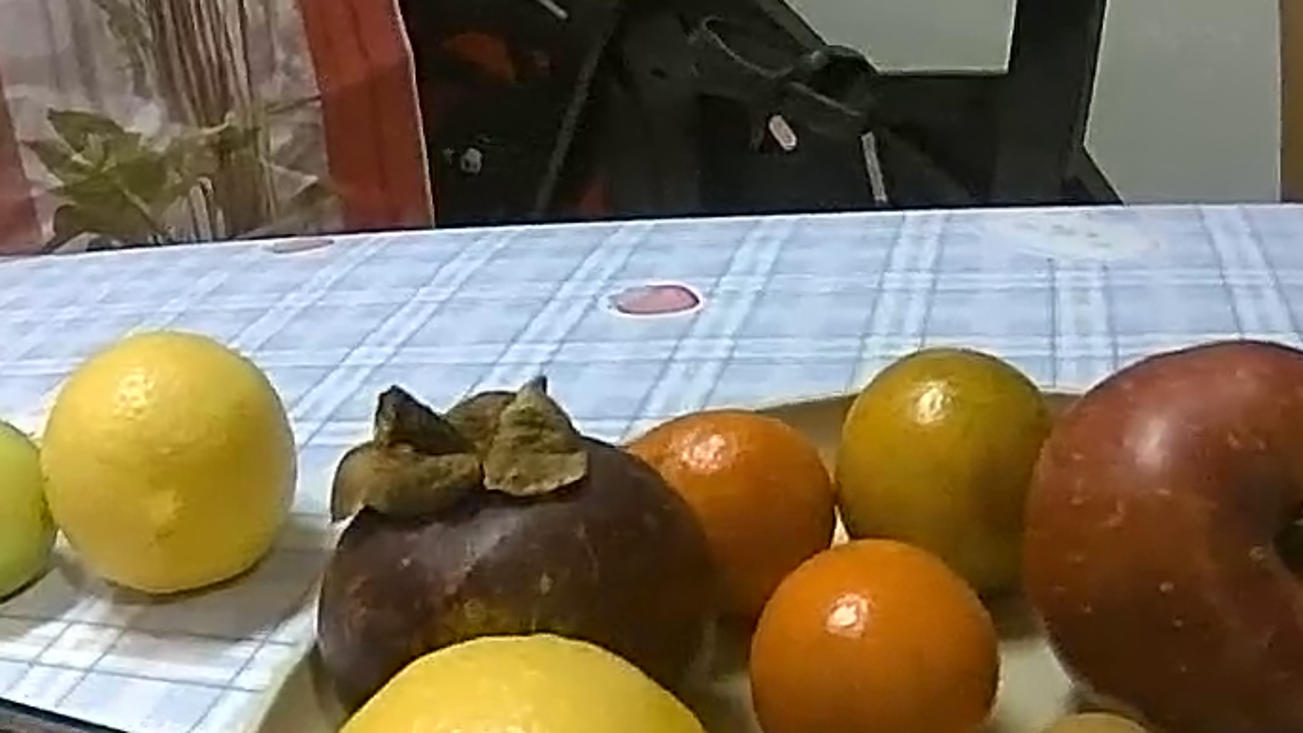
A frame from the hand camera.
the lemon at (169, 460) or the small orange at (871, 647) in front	the small orange
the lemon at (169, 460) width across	0.054 metres
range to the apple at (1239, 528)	0.170 metres
